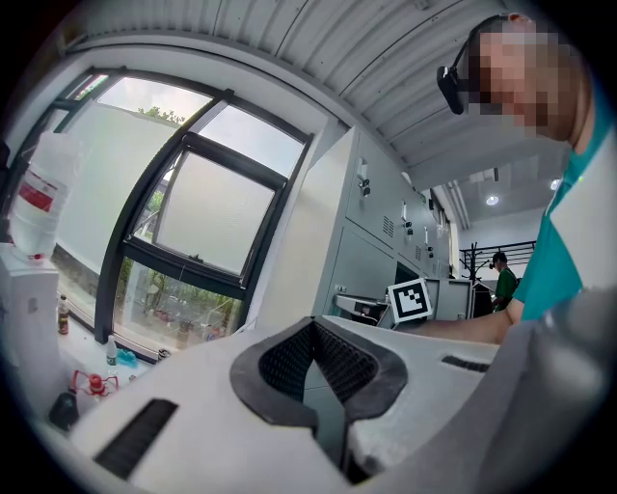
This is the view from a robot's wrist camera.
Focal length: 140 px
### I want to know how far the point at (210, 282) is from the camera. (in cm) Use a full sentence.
Measured from the camera, the point at (210, 282) is 75.8 cm away.

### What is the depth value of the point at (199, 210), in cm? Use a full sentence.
In this image, the depth of the point at (199, 210) is roughly 88.2 cm.

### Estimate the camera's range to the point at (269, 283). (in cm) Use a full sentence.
In camera coordinates, the point at (269, 283) has a depth of 64.5 cm.

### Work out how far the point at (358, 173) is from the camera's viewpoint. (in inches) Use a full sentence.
The range from the camera to the point at (358, 173) is 17.4 in.

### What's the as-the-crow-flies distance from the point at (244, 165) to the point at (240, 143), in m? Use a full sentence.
From the point at (244, 165) to the point at (240, 143) it is 0.291 m.

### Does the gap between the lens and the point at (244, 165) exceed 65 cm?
Yep

